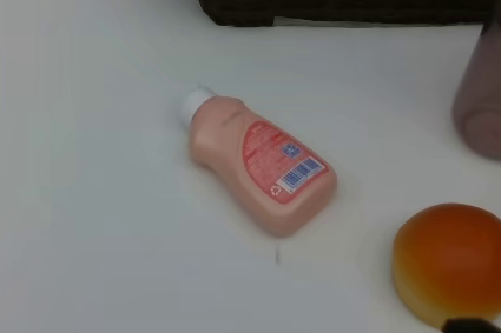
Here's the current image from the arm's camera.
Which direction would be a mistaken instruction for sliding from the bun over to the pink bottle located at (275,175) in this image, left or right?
right
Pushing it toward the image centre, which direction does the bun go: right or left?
left
